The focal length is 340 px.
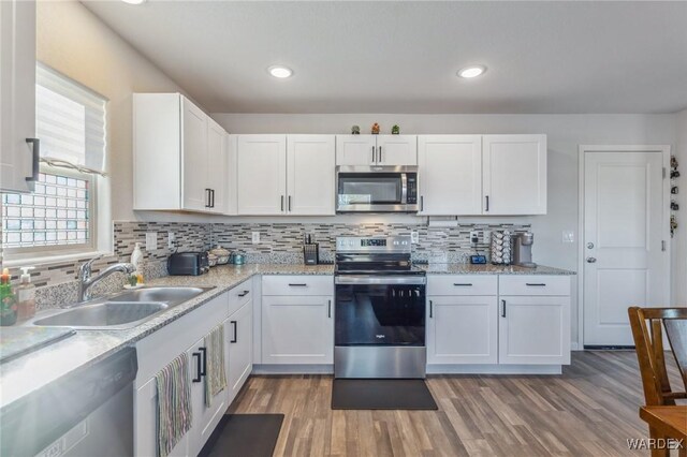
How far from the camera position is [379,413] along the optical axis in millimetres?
2197

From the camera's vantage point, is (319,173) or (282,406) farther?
(319,173)

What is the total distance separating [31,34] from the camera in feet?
3.25

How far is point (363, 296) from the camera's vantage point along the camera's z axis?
8.75 feet

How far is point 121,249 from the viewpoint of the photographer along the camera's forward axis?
2.04 metres

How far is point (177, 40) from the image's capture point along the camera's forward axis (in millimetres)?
2053

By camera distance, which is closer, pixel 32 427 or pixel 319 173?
pixel 32 427

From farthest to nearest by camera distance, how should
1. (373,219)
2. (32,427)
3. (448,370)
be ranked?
1. (373,219)
2. (448,370)
3. (32,427)

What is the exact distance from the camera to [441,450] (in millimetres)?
1851

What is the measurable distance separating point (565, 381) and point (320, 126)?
3.06 m

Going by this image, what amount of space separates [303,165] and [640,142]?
332 centimetres

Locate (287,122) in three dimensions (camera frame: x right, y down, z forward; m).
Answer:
(-0.56, -1.05, 3.34)

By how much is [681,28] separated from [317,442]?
313cm

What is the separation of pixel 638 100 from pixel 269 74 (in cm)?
319

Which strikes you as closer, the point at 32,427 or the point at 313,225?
the point at 32,427

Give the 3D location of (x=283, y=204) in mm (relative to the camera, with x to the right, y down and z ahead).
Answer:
(-539, -219, 3047)

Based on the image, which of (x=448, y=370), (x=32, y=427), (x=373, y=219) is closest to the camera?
(x=32, y=427)

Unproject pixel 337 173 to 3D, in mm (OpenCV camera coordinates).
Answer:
(-52, -485, 2957)

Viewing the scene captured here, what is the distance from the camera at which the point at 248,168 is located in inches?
120

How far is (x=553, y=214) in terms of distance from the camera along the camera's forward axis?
3352 millimetres

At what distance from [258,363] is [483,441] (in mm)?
1690

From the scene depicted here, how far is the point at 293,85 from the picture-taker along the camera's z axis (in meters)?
2.67

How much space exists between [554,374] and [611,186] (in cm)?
195
